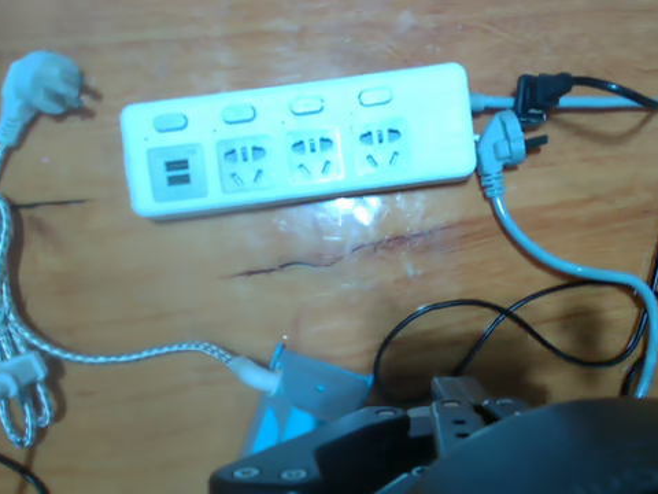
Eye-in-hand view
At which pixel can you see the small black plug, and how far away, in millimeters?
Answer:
536,93, 362 mm
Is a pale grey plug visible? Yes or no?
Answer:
Yes.
